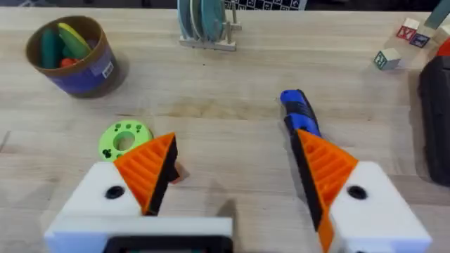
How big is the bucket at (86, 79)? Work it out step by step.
Actual span ≈ 15.9 cm
Opposite edges: (55, 20), (88, 97)
Span in the image = √((88 − 55)² + (97 − 20)²) = 84 px
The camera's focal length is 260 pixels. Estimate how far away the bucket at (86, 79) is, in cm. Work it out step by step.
Distance from the camera = focal length × actual span / span in the image = 260 × 15.9 / 84 = 49.2 cm
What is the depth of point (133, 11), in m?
0.651
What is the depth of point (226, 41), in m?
0.564
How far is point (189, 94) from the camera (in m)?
0.516
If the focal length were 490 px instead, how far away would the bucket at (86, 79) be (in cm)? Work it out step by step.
Distance from the camera = focal length × actual span / span in the image = 490 × 15.9 / 84 = 92.8 cm
